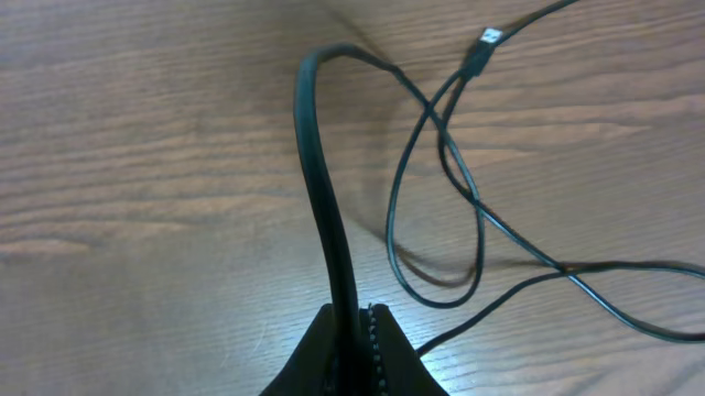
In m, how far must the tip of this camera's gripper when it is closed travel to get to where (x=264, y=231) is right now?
0.187

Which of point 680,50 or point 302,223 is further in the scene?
point 680,50

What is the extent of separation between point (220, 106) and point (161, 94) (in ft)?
0.150

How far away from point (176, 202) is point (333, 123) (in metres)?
0.132

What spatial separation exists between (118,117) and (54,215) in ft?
0.281

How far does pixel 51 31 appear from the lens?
267 mm

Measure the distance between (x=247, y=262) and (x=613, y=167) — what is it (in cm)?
29.9

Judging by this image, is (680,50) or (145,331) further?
(680,50)

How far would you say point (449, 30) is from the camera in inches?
11.20

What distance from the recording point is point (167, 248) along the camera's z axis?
0.265 metres

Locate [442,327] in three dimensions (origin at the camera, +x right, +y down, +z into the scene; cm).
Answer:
(6.7, 9.9, 27.4)

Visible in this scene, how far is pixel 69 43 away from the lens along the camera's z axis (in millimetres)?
267

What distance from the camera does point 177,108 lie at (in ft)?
0.885

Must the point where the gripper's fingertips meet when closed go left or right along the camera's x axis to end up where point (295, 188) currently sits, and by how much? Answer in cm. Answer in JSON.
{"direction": "left", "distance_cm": 4.4}

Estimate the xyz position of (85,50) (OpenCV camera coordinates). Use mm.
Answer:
(-204, -113, 268)

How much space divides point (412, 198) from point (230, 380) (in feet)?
0.630

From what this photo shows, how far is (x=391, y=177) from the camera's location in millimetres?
276

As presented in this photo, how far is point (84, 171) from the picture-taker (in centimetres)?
26.4

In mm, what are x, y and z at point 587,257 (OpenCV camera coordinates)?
(185, 47, 282)

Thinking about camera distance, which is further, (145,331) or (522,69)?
(522,69)

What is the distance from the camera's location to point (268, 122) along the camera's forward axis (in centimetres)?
27.3

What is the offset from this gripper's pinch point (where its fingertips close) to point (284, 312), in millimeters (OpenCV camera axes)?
(-52, 52, 172)

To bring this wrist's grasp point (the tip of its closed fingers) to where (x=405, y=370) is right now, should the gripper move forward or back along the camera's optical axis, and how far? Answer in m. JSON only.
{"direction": "back", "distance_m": 0.034}

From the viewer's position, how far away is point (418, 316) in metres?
0.273

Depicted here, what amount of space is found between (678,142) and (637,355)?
17.6 centimetres
